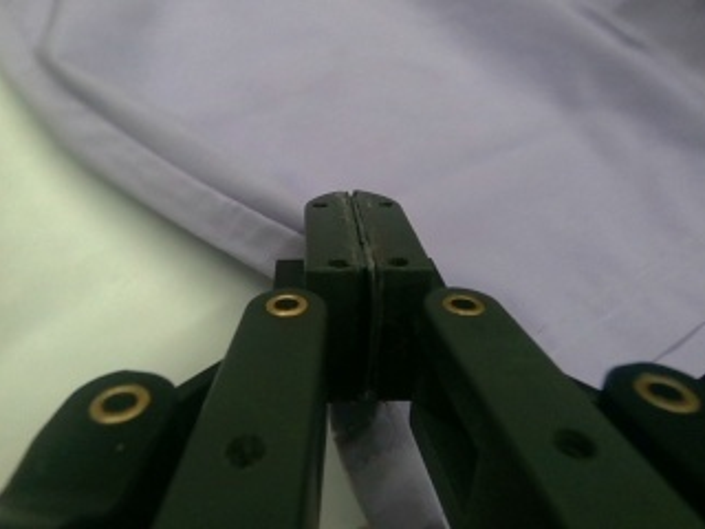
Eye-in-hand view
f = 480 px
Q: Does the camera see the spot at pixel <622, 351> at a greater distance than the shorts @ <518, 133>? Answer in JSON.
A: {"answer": false}
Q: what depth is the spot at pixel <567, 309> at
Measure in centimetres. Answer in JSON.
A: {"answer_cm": 14.1}
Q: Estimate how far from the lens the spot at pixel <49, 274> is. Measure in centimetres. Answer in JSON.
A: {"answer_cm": 12.4}
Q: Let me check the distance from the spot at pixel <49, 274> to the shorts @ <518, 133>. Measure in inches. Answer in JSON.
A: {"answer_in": 6.4}
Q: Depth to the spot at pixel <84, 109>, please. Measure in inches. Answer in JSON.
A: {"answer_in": 6.1}
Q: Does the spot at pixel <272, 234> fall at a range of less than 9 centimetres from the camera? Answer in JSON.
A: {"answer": false}
